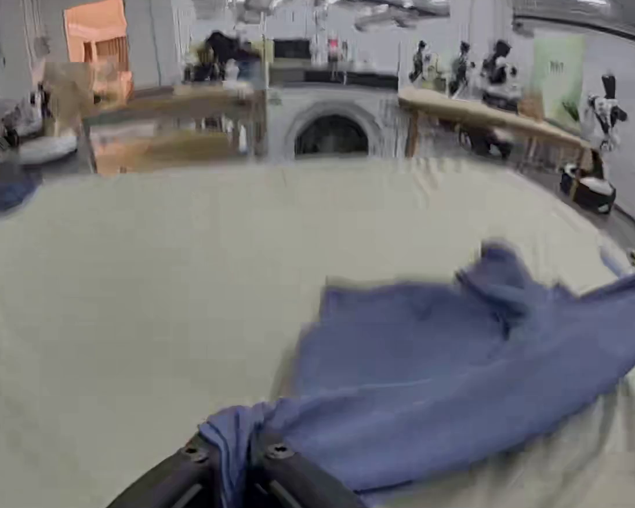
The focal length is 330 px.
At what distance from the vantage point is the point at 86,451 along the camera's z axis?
7.62 inches

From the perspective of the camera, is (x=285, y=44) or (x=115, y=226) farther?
(x=285, y=44)

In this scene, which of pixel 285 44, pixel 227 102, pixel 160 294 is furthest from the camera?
pixel 285 44

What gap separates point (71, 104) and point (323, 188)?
44.99 inches

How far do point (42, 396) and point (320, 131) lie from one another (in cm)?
137.8

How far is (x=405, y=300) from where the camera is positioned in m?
0.374

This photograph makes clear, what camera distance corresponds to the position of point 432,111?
1.408 meters

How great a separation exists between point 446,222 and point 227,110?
1.112 meters

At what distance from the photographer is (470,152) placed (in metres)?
4.078

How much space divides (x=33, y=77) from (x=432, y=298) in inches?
242.64

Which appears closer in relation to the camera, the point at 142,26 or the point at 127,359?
the point at 127,359

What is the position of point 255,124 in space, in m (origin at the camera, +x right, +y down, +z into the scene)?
(-0.250, -0.577, 1.387)

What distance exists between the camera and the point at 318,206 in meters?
0.668

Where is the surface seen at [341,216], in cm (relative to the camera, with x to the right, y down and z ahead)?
(4.8, -7.1, 63.7)

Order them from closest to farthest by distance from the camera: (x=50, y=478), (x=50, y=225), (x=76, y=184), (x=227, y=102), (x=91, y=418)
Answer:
(x=50, y=478), (x=91, y=418), (x=50, y=225), (x=76, y=184), (x=227, y=102)

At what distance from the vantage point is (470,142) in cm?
402.2

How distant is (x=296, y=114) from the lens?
1.295 metres

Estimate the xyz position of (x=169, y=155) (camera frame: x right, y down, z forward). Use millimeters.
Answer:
(-667, -477, 1392)

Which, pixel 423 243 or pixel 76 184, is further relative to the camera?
pixel 76 184

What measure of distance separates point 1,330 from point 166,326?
231mm

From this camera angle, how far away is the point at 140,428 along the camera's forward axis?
0.227 m

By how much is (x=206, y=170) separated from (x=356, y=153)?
862mm

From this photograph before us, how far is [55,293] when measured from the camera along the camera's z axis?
1.144 ft
